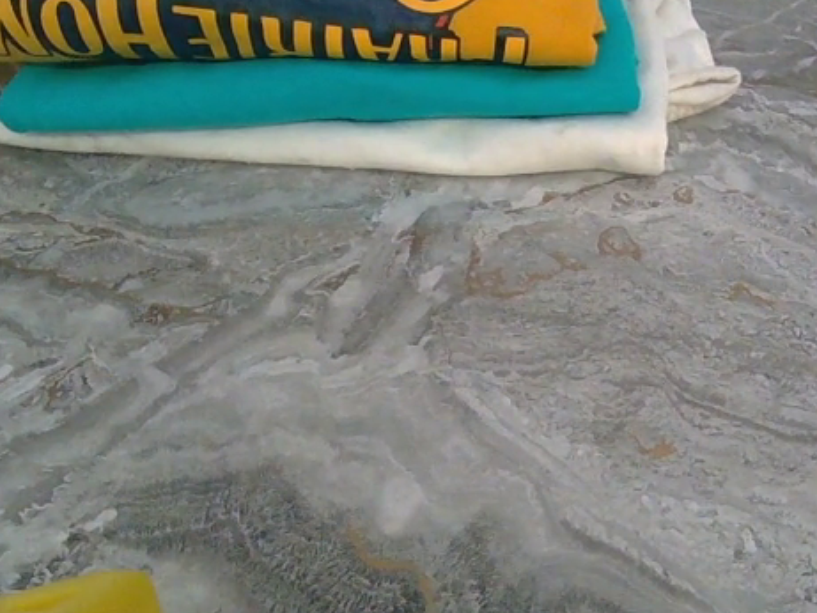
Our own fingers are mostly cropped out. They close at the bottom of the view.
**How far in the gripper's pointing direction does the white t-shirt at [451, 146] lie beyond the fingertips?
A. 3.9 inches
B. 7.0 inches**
B

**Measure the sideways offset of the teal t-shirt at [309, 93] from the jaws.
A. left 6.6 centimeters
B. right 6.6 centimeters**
A

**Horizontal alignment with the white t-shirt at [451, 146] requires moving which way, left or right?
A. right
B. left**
B

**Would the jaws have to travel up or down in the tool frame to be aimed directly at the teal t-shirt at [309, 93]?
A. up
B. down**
A

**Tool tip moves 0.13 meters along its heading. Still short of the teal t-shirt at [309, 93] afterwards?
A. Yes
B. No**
A

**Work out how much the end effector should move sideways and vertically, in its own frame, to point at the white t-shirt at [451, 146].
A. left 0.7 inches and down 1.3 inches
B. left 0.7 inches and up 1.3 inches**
B

